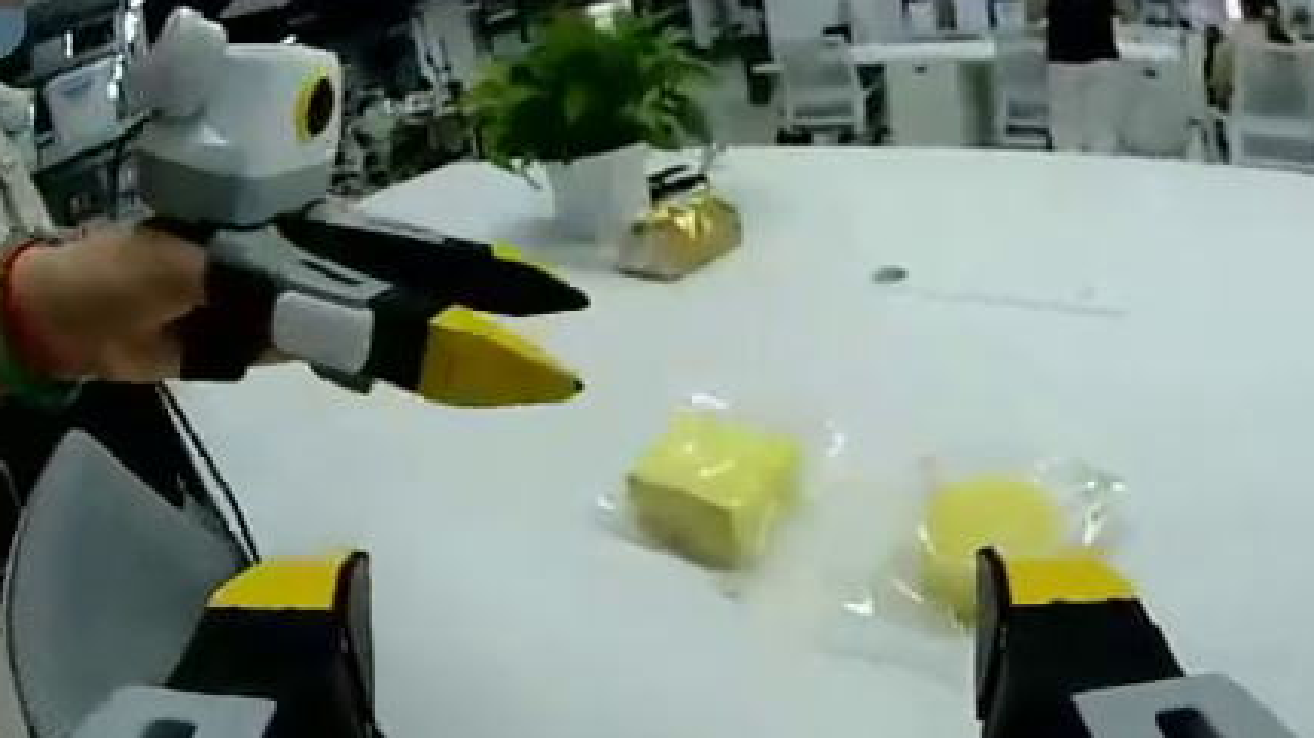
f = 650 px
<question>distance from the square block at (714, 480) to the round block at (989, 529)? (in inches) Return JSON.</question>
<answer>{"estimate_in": 6.0}</answer>
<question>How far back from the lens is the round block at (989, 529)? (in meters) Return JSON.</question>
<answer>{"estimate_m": 0.269}</answer>
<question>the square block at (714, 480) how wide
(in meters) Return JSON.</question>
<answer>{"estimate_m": 0.091}</answer>
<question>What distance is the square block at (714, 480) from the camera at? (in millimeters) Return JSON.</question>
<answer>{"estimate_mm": 349}</answer>
